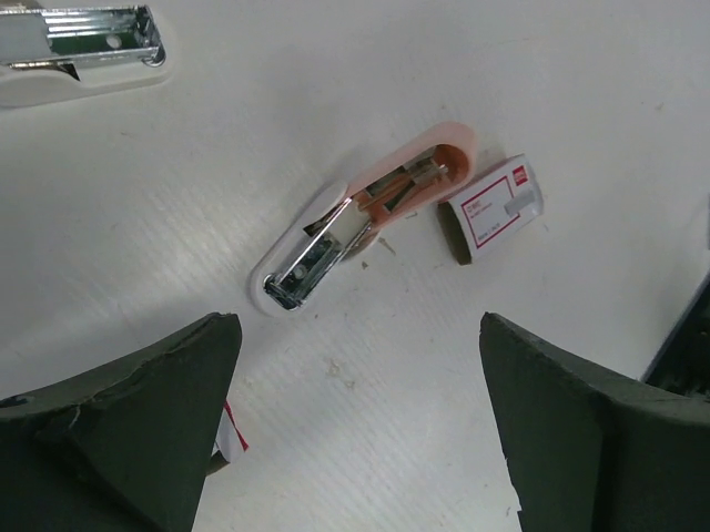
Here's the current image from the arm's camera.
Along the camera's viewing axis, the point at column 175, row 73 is 17.3 cm out.
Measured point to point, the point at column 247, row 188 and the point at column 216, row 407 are 9.6 cm apart.
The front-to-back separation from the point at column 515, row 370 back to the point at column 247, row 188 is 7.4 cm.
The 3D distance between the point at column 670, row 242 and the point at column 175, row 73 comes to 39.8 cm.
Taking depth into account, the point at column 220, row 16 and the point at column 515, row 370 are 17.8 cm apart.
